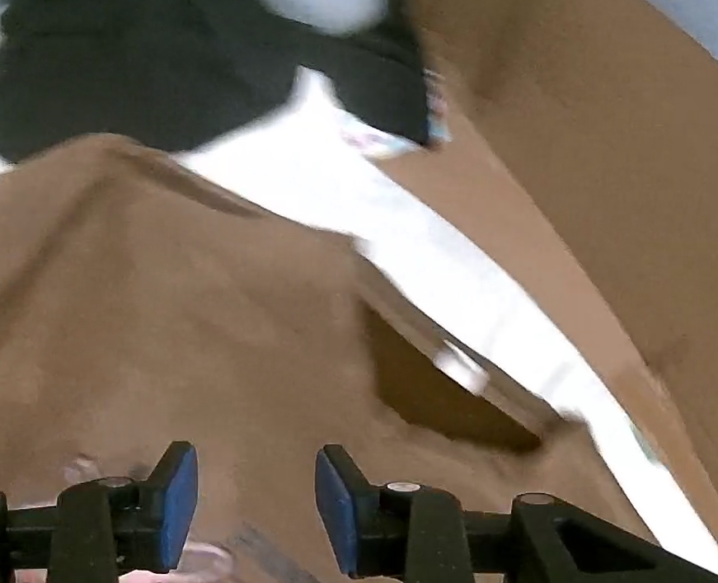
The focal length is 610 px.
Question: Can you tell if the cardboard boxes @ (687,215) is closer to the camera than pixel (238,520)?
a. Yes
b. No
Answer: b.

